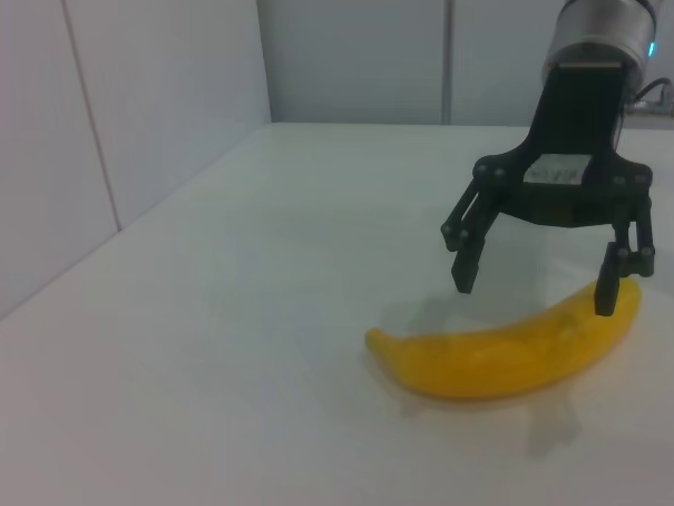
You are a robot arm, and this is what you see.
**Question:** Give an estimate of the distance between the banana at pixel 499,361 and the surface at 242,437. Reply in plain English.
**Answer:** I get 14.9 cm.

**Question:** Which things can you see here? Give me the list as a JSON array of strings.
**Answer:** ["robot gripper", "yellow banana", "white table", "pale wall panels"]

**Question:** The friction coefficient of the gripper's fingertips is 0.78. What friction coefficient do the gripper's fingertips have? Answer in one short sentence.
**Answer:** The gripper's fingertips have a friction coefficient of 0.78.

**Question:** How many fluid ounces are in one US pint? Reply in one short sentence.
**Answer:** One US pint is 16 US fluid ounces.

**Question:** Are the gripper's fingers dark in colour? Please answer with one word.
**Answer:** Yes

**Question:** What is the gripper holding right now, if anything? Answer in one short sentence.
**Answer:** The gripper doesn't appear to be holding anything, as its fingers are open over the banana.

**Question:** Is the banana at pixel 499,361 nearer to the camera than the surface at 194,344, or the other way round? Reply in plain English.
**Answer:** The closer one is the banana at pixel 499,361.

